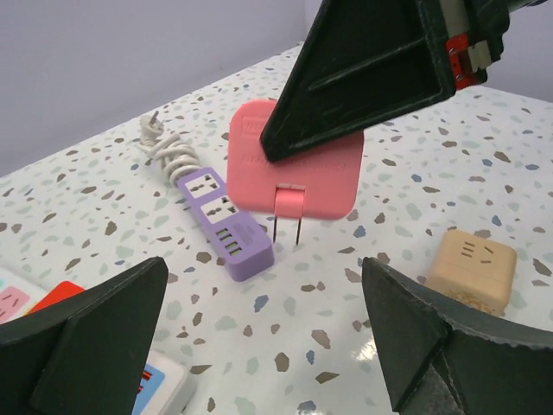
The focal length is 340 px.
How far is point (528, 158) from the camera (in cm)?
43.7
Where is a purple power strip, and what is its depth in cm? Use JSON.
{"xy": [237, 237], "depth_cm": 34.4}
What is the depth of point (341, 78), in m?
0.143
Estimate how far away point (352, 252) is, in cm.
35.5
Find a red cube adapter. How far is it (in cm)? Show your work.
Pixel: (314, 183)
Endpoints: (228, 164), (357, 182)
Apparent span = √((357 - 228)² + (182 - 164)²) = 130 px
Physical span ≈ 6.4 cm
Depth = focal length × physical span / apparent span = 340 × 6.4 / 130 = 16.7 cm
